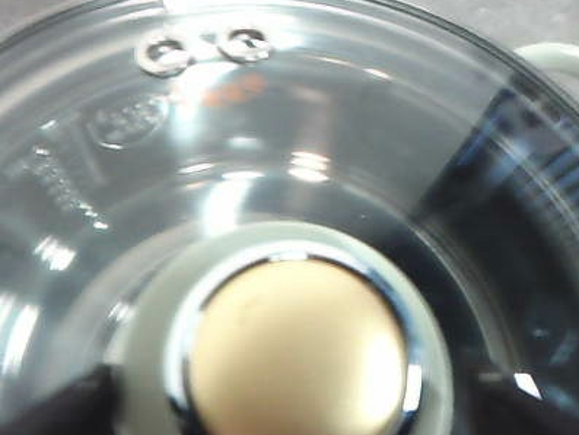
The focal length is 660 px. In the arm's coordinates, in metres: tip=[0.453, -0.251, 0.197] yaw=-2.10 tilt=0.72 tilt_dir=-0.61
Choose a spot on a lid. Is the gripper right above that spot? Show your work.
Lid: at (51, 218)
Spot straight below the gripper: (290, 381)
Gap right in the picture ≈ -0.069 m
Gap up in the picture ≈ 0.059 m
Picture right, in the arm's axes = (cos(yaw), sin(yaw)) = (cos(-2.10), sin(-2.10)) = (-0.505, -0.863)
Picture up, in the arm's axes = (-sin(yaw), cos(yaw)) = (0.863, -0.505)
Move = gap right × picture right + gap up × picture up = -0.069 × (-0.505, -0.863) + 0.059 × (0.863, -0.505) = (0.086, 0.030) m
Goal = tip + move = (0.453, -0.251) + (0.086, 0.030) = (0.539, -0.221) m
Length of the move = √(0.086² + 0.030²) = 0.091 m
Lined up (within 0.02 m)? 0.091 ≥ 0.02, so no
